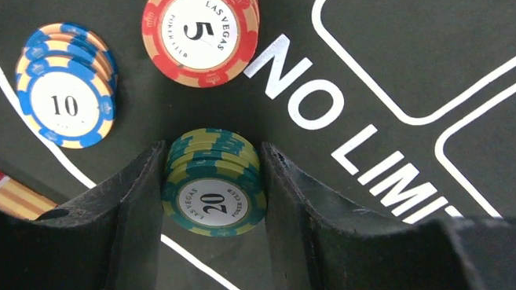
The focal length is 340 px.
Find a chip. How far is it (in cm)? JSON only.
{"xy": [64, 93], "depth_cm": 13.3}
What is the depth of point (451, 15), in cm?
12.2
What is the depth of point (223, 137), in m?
0.131
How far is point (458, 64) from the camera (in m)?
0.129
